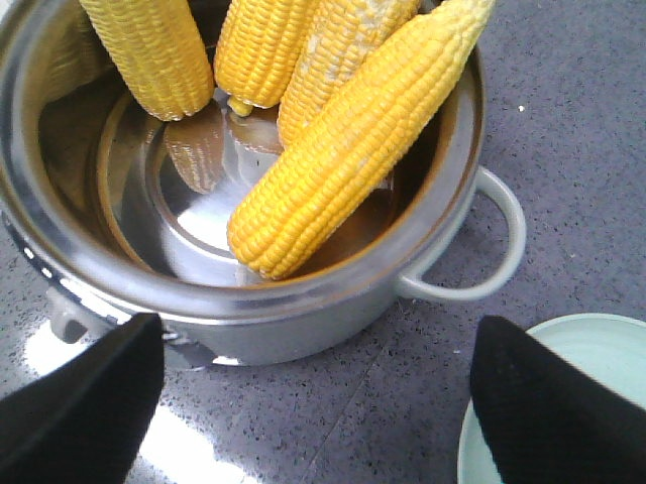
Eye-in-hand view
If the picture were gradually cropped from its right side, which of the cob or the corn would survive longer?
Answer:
the corn
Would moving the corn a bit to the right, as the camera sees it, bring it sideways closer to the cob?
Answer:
yes
